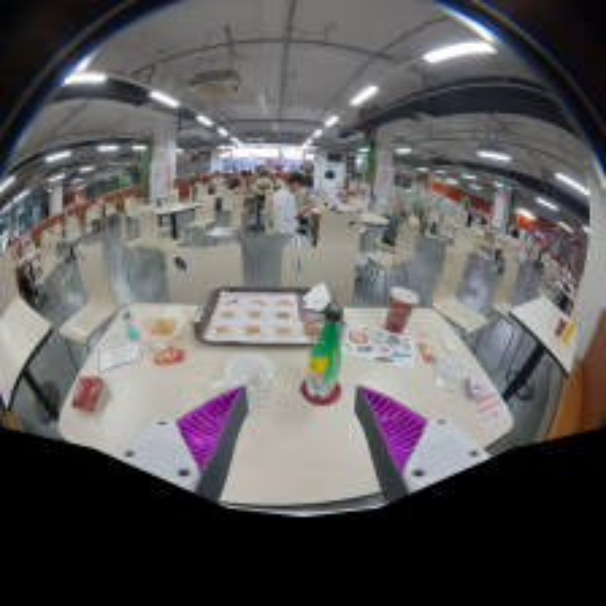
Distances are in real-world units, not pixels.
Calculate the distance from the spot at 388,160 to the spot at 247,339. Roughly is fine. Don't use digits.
seven hundred twenty-three centimetres

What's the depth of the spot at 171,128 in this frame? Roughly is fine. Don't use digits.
four hundred forty-one centimetres

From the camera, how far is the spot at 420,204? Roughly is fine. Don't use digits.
six hundred one centimetres

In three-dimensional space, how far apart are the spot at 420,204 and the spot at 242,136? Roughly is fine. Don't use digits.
six hundred twenty-four centimetres

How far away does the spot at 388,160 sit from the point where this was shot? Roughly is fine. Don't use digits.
five hundred eighty centimetres

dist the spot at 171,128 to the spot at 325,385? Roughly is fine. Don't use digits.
seven hundred forty-seven centimetres

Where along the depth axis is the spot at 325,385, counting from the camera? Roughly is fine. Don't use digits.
forty-three centimetres

